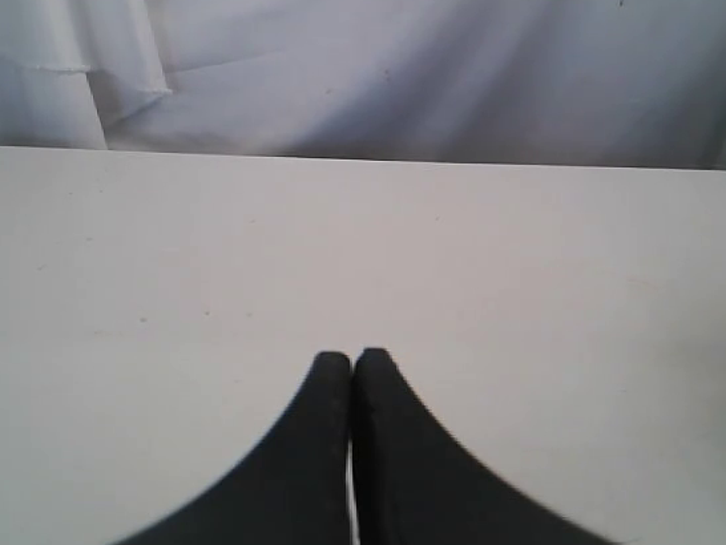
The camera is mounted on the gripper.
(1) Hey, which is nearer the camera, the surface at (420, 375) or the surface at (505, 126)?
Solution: The surface at (420, 375) is closer.
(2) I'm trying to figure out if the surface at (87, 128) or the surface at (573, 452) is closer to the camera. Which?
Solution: The surface at (573, 452) is in front.
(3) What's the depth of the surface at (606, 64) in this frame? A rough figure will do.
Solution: About 82 centimeters from the camera.
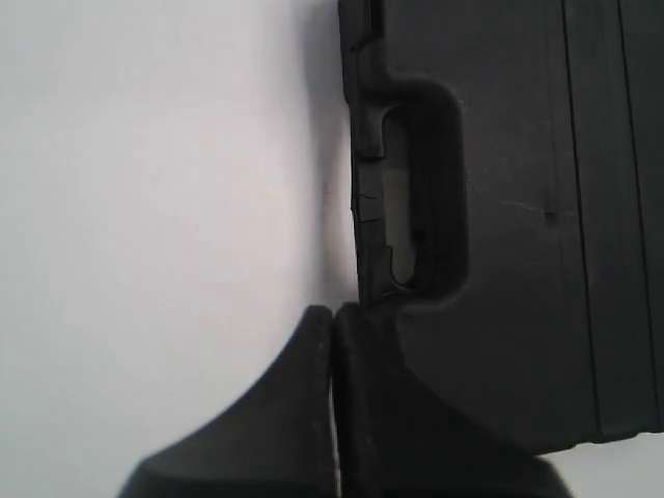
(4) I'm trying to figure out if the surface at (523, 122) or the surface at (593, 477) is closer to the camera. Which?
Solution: The surface at (523, 122) is in front.
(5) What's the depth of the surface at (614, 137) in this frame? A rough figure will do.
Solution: About 29 centimeters from the camera.
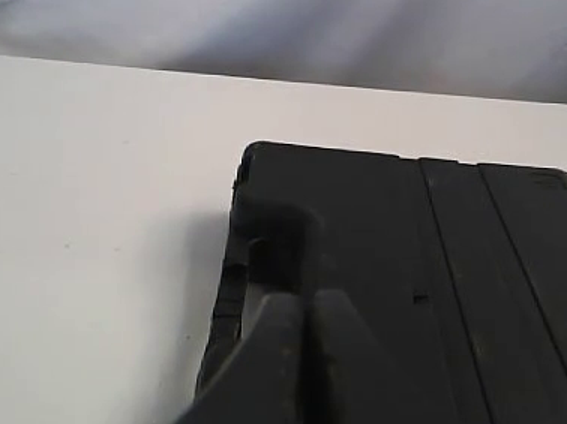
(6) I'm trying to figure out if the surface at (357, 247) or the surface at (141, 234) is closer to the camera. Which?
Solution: The surface at (357, 247) is in front.
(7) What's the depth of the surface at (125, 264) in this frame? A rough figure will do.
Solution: About 44 centimeters from the camera.
